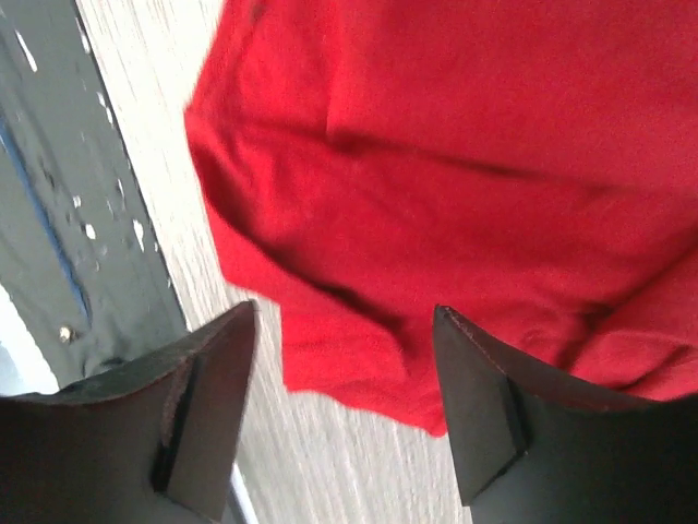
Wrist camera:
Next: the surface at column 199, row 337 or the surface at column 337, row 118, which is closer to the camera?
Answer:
the surface at column 199, row 337
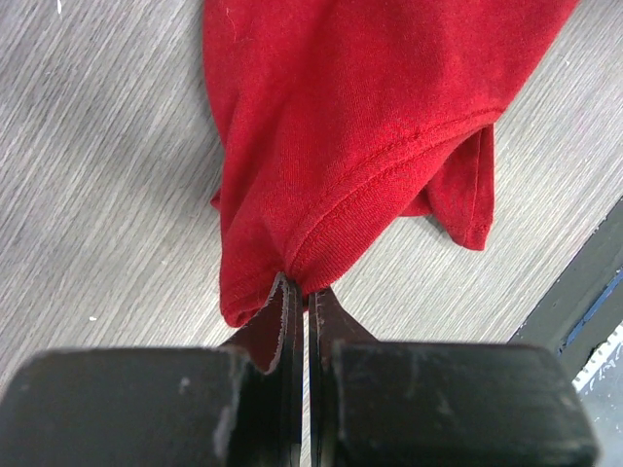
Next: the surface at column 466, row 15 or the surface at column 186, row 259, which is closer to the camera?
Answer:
the surface at column 466, row 15
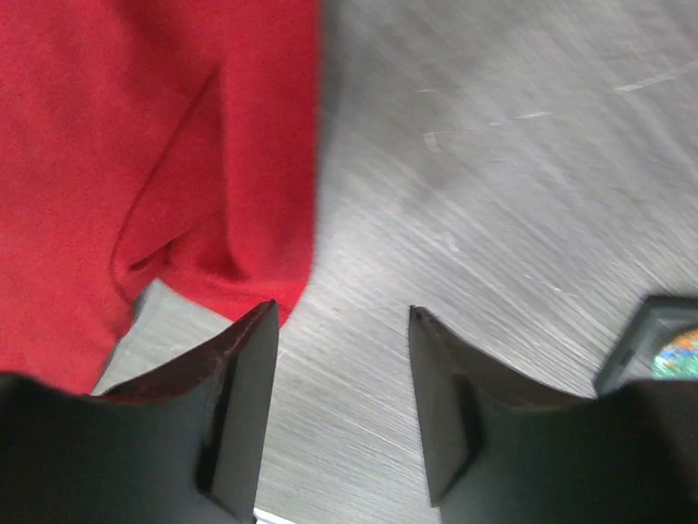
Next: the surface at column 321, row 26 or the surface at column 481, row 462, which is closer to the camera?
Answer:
the surface at column 481, row 462
